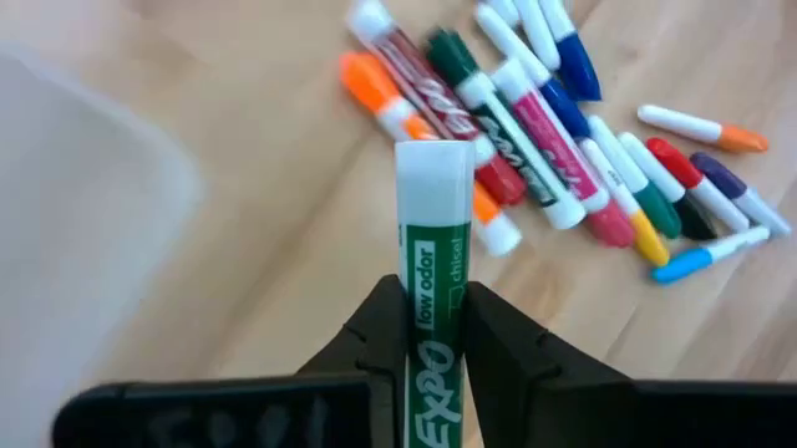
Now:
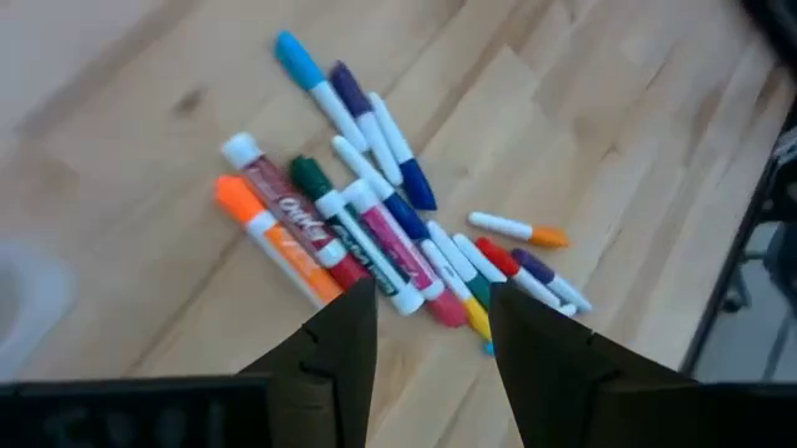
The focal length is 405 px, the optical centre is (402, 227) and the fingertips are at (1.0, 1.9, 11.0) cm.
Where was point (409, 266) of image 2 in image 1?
[569, 170]
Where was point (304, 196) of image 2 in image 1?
[443, 79]
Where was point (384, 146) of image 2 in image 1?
[538, 17]
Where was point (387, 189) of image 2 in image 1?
[543, 73]
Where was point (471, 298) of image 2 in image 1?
[639, 212]
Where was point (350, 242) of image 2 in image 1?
[500, 136]
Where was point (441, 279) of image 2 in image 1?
[606, 187]
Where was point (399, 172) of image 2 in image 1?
[555, 52]
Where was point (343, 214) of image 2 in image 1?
[492, 101]
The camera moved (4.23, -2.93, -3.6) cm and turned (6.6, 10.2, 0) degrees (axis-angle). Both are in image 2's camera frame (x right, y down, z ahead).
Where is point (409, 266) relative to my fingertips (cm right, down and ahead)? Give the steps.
Same point in image 1: (569, 170)
Lens distortion: small
With the camera's turn undone = (569, 170) rotated by (-6.6, -10.2, 0) degrees = (488, 219)
Shift in x = 488 - 409 = 79 px
Pixels from centre = 488 - 402 = 86 px
Depth = (focal length * move right - pixels from centre * move ahead) / shift = (405 * 4.23 - 86 * (-3.6)) / 79 = (1713.15 - (-309.6)) / 79 = 2022.75 / 79 = 25.6 cm
Right of the camera = (x - centre x) * depth / focal length = (409 - 402) * 25.6 / 405 = 0.4 cm
Down from the camera = (y - centre y) * depth / focal length = (266 - 227) * 25.6 / 405 = 2.5 cm
Offset = (right, down, depth) - fingertips = (0.4, 2.5, 25.6) - (1.0, 1.9, 11.0) = (-0.6, 0.6, 14.6) cm
Is that point where the fingertips would close? no
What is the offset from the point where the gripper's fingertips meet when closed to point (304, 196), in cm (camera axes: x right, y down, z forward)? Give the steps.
Same point in image 1: (443, 79)
Lens distortion: small
With the camera's turn undone = (443, 79) rotated by (-6.6, -10.2, 0) degrees = (370, 130)
Shift in x = 370 - 304 = 66 px
Pixels from centre = 370 - 402 = -32 px
Depth = (focal length * move right - pixels from centre * move ahead) / shift = (405 * 4.23 - (-32) * (-3.6)) / 66 = (1713.15 - 115.2) / 66 = 1597.95 / 66 = 24.2 cm
Right of the camera = (x - centre x) * depth / focal length = (304 - 402) * 24.2 / 405 = -5.9 cm
Down from the camera = (y - centre y) * depth / focal length = (196 - 227) * 24.2 / 405 = -1.9 cm
Offset = (right, down, depth) - fingertips = (-5.9, -1.9, 24.2) - (1.0, 1.9, 11.0) = (-6.9, -3.8, 13.2) cm
Is that point where the fingertips would close? no
